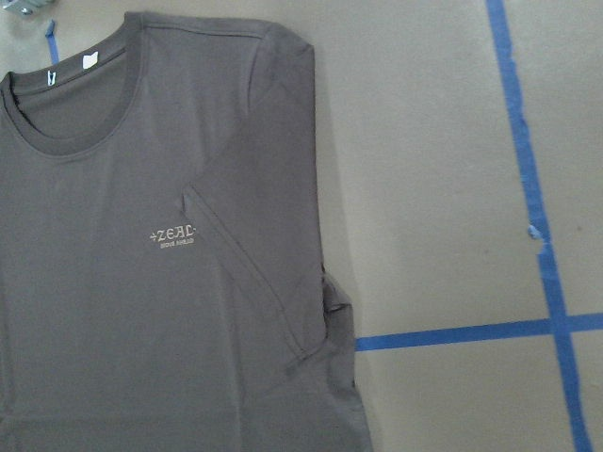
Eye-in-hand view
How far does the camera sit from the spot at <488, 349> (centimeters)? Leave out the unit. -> 28.6
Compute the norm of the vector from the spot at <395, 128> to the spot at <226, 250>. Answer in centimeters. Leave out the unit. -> 16.6
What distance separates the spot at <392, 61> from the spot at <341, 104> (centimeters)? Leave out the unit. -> 4.7
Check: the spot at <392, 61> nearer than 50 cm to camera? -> Yep.
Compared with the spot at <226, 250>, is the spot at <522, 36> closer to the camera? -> Yep.
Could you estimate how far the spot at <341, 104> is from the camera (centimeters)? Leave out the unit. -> 32.9
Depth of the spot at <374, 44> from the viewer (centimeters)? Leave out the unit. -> 32.0
